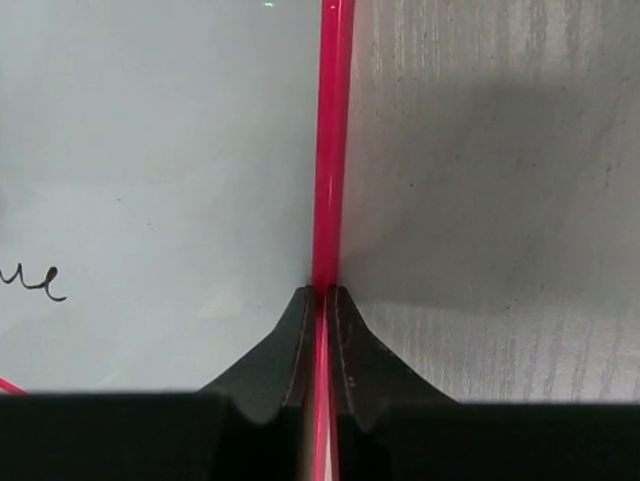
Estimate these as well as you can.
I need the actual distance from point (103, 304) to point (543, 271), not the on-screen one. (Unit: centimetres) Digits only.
16.6
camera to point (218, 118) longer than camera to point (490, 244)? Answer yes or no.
Yes
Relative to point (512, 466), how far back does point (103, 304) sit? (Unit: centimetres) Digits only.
18.0
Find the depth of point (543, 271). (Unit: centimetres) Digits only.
12.1
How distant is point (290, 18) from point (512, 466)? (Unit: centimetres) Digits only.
11.8
